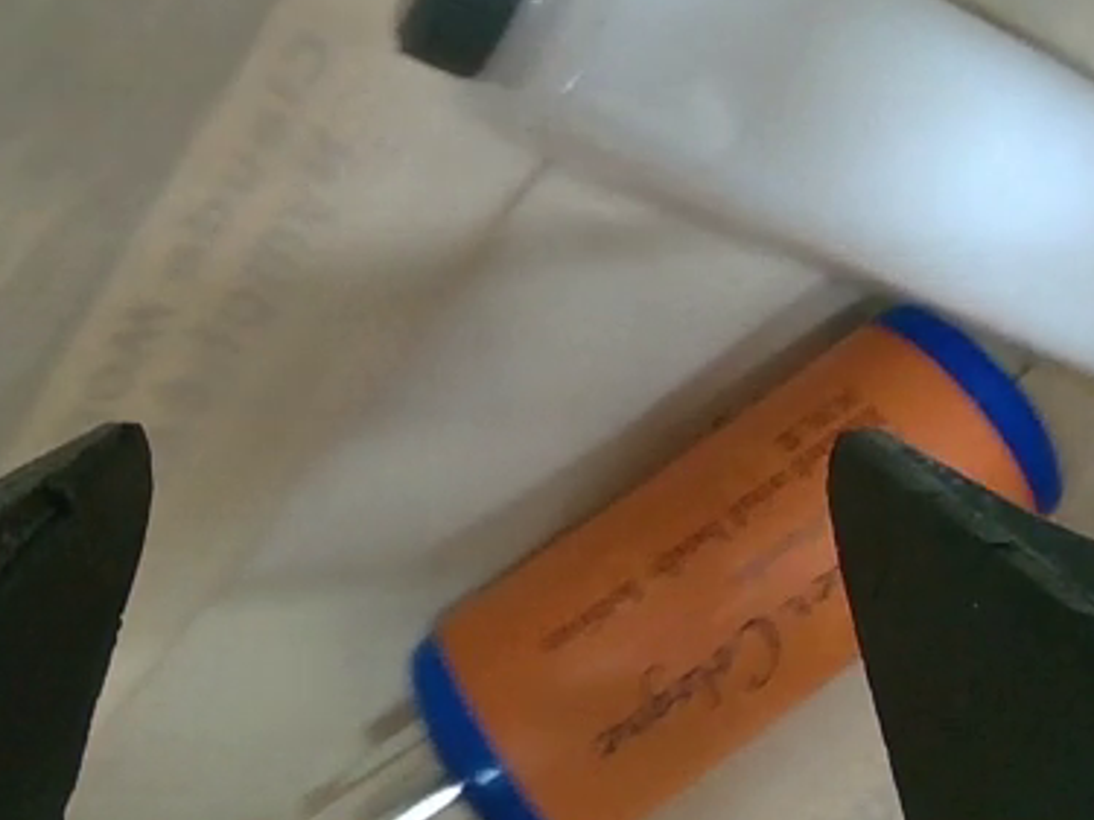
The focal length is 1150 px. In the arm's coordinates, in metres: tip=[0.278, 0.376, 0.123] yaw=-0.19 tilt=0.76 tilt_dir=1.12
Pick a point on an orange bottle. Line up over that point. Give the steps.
Orange bottle: pixel (672, 623)
Spot straight below the gripper: (379, 312)
Gap right in the picture ≈ 0.048 m
Gap up in the picture ≈ -0.052 m
Picture right, in the arm's axes = (cos(yaw), sin(yaw)) = (cos(-0.19), sin(-0.19)) = (0.982, -0.189)
Picture up, in the arm's axes = (-sin(yaw), cos(yaw)) = (0.189, 0.982)
Move = gap right · picture right + gap up · picture up = 0.048 · (0.982, -0.189) + (-0.052) · (0.189, 0.982) = (0.037, -0.060) m
New position = tip + move = (0.278, 0.376) + (0.037, -0.060) = (0.315, 0.316) m
Distance to move = √(0.037² + (-0.060)²) = 0.070 m
Lined up before the move (within 0.02 m)? 0.070 ≥ 0.02, so no
